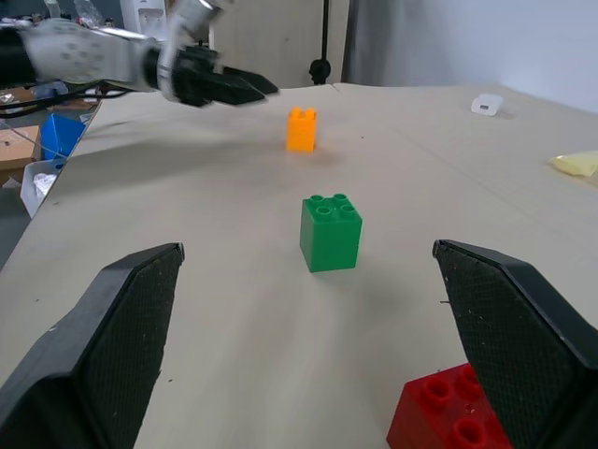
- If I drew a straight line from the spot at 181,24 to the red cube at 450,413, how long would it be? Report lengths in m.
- Roughly 0.384 m in a straight line.
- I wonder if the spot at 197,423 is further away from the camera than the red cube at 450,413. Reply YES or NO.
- YES.
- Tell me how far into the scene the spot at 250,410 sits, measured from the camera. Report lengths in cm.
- The depth is 15.8 cm.
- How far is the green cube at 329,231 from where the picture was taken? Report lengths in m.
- Roughly 0.226 m.
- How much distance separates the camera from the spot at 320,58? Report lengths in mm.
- I'd say 1143 mm.
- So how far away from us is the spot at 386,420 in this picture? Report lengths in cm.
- Looks like 15.5 cm.
